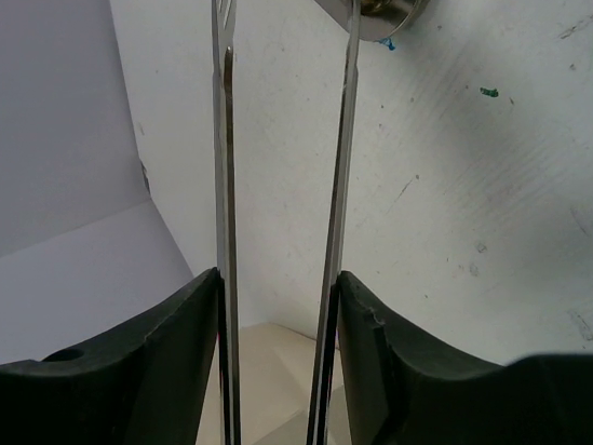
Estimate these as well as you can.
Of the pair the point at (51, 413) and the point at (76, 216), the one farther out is the point at (76, 216).
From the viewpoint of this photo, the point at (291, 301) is 468 mm away.
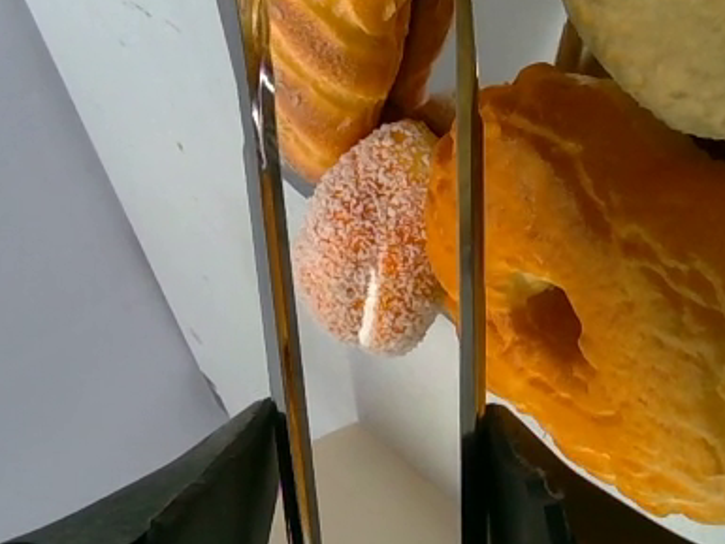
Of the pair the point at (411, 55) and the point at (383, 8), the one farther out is the point at (411, 55).
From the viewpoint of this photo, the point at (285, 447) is 142 mm away.
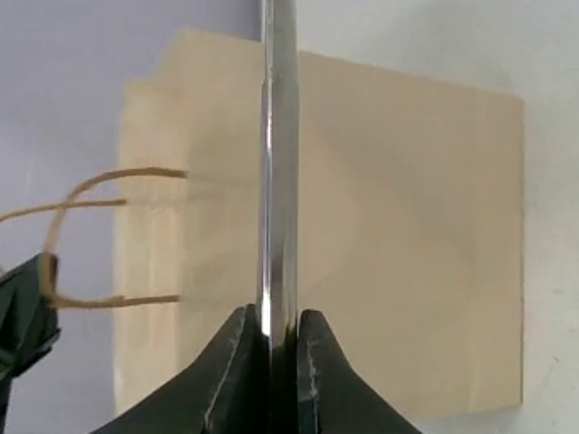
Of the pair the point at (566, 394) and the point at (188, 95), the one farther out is the point at (566, 394).
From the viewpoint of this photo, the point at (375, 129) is 494 mm away.
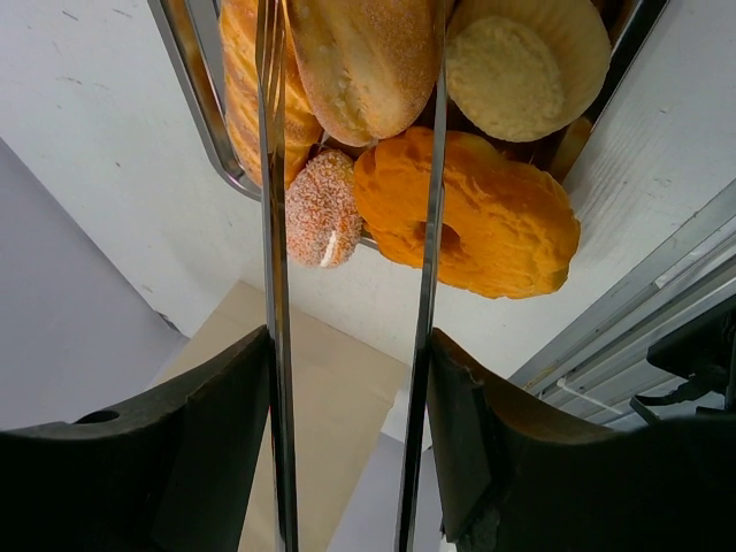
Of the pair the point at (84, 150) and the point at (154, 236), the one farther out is the point at (154, 236).
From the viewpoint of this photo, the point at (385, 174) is 241 mm away.
